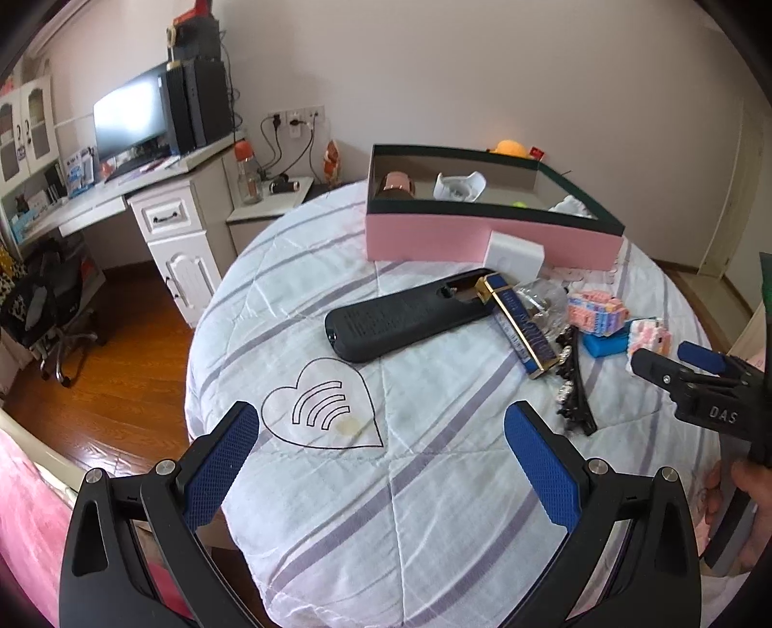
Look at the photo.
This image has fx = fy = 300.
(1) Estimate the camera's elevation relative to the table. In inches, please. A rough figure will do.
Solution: About 6 in
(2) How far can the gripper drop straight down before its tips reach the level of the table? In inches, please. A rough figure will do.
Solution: About 1 in
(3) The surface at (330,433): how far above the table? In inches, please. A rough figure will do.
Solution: About 0 in
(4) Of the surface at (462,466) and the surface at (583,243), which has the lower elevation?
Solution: The surface at (462,466)
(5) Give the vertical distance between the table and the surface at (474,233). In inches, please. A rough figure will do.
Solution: About 1 in
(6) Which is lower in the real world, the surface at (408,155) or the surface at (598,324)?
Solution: The surface at (598,324)
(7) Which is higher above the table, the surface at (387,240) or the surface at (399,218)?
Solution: The surface at (399,218)
